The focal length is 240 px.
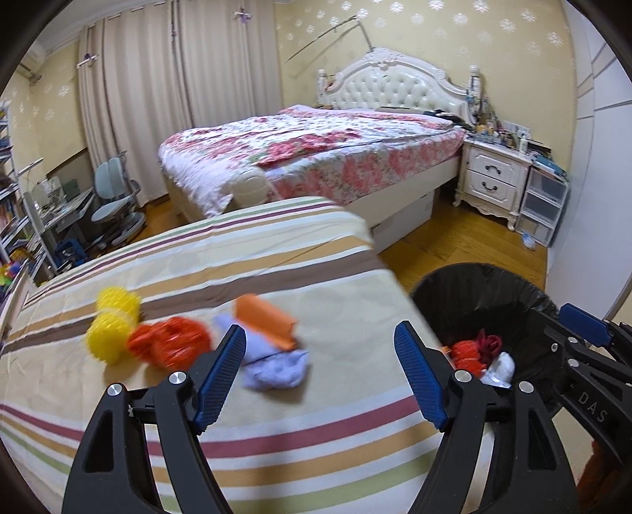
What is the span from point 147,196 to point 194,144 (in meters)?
1.519

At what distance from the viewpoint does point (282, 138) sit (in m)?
0.802

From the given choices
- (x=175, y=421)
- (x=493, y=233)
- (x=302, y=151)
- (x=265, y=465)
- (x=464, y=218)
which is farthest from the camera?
(x=464, y=218)

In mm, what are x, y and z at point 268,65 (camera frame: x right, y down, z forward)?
(-654, -2562, 2265)

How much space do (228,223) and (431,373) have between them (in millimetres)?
325

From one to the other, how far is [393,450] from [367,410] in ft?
0.106

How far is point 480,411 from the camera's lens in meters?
0.052

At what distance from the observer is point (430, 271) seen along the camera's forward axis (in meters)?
1.131

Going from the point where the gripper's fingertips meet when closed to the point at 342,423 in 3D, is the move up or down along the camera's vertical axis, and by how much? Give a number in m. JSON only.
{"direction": "down", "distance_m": 0.060}

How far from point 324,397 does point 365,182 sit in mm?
831

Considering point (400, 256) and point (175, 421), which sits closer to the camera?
point (175, 421)

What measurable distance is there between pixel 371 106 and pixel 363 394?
8.498ft

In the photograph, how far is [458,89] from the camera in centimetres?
134.8

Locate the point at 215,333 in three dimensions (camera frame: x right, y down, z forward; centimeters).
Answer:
(-8.6, 5.5, 18.1)

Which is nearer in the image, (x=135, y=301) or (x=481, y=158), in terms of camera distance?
(x=135, y=301)

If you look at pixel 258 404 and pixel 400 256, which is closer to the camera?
pixel 258 404

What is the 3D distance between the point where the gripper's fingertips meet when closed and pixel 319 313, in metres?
0.062

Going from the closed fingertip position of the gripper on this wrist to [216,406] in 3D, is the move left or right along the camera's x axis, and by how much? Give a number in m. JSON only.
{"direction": "left", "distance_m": 0.038}

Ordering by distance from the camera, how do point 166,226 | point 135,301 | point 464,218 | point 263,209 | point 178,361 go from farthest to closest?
point 166,226 → point 464,218 → point 263,209 → point 135,301 → point 178,361

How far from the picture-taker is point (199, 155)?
2.753 feet

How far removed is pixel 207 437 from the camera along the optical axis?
0.114 meters

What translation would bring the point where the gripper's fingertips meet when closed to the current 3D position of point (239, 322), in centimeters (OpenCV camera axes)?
(-5.8, 0.7, 3.8)

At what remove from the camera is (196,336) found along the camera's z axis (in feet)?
0.459

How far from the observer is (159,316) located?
19.6cm

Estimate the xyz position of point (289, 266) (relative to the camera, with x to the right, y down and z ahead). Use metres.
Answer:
(-0.030, 0.001, 0.241)

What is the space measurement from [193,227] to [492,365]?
0.517m

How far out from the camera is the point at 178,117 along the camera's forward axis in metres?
1.936
